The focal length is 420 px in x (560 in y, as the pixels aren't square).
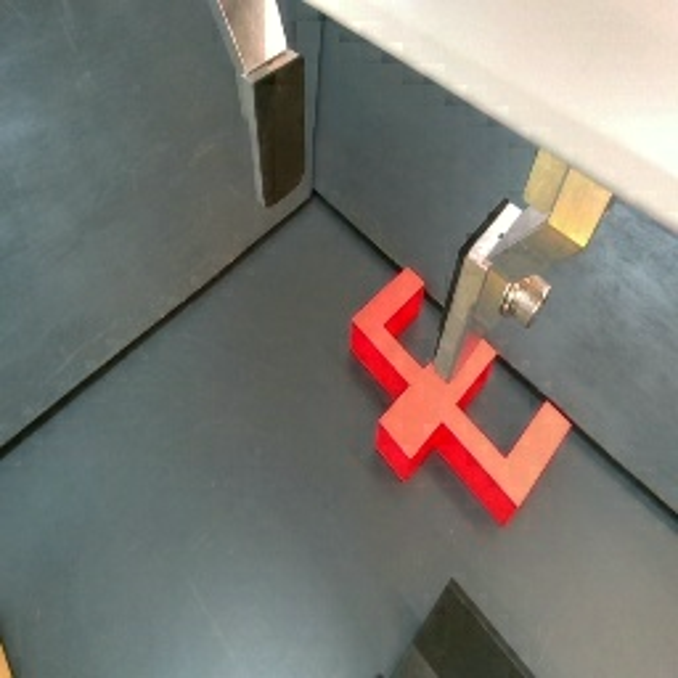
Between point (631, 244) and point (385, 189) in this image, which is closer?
point (631, 244)

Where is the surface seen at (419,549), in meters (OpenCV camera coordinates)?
(0.060, 0.105, 0.279)

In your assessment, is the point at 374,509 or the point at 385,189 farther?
the point at 385,189

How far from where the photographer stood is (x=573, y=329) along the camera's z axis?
31.6 cm

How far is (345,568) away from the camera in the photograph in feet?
0.90

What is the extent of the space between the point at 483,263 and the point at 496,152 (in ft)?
0.89

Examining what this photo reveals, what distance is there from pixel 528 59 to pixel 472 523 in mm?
266

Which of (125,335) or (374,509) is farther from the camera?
(125,335)

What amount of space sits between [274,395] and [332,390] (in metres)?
0.05

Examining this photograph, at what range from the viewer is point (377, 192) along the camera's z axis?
15.82 inches

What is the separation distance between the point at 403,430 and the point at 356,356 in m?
0.08

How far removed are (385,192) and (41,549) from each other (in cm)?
34.9

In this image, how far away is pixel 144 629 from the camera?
25.6 centimetres

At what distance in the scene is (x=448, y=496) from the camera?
29.6 cm

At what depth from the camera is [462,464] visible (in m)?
0.29

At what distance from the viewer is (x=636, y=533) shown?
284mm

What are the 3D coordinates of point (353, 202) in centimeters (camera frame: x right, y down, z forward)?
(2.3, -10.5, 41.6)

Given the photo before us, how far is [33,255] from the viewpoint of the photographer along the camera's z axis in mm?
308

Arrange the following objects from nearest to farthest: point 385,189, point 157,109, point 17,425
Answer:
point 17,425
point 157,109
point 385,189

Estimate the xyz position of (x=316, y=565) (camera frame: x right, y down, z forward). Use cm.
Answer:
(-1.0, 11.1, 27.5)

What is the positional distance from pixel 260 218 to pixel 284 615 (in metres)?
0.27

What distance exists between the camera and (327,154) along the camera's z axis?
0.43 m

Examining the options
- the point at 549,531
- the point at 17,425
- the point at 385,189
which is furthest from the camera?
the point at 385,189
